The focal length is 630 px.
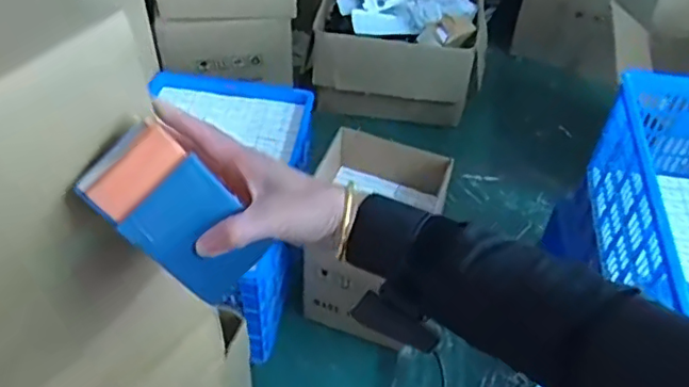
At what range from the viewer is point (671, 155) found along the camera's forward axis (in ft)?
5.118

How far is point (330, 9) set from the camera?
2391 millimetres

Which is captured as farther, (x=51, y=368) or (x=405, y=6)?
(x=405, y=6)

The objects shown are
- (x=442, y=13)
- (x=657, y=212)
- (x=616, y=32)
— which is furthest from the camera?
(x=442, y=13)

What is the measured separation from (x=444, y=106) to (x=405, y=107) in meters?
0.144

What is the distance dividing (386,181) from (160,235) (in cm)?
121.2

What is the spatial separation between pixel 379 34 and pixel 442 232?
6.169ft

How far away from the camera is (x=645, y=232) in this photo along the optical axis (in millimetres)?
1173

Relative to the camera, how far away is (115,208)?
1.426ft

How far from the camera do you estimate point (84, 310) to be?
540mm

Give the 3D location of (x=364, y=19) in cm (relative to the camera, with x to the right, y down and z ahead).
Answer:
(7.2, -61.9, 225.3)

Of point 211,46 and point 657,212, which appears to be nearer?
point 657,212

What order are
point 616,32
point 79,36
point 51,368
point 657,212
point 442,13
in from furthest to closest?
point 442,13, point 616,32, point 657,212, point 51,368, point 79,36

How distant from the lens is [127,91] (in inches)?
17.82

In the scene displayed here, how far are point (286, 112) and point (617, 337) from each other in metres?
1.446

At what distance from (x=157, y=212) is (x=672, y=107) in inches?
52.09

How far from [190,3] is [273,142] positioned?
25.89 inches

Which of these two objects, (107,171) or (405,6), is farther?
(405,6)

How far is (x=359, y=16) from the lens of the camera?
2.254 meters

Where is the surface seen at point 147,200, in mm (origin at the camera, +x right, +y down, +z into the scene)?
(-140, 5, 445)

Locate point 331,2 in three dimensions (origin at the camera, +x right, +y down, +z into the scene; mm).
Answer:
(-49, -732, 2425)

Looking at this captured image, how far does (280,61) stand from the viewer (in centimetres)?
221.1

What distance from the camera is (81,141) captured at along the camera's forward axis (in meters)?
0.447
